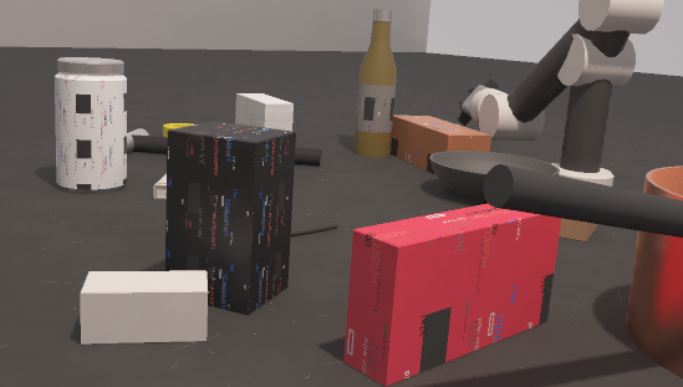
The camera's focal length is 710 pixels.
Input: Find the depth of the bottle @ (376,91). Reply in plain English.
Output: Looks like 1112 mm.
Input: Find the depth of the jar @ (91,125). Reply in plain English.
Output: Looks like 780 mm.
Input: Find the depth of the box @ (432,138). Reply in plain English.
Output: Looks like 1038 mm.
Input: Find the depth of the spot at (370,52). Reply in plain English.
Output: Looks like 1114 mm.
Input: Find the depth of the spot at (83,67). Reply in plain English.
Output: Looks like 766 mm.
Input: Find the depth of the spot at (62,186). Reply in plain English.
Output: Looks like 801 mm.
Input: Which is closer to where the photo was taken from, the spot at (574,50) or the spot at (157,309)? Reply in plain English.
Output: The spot at (157,309), it seems.
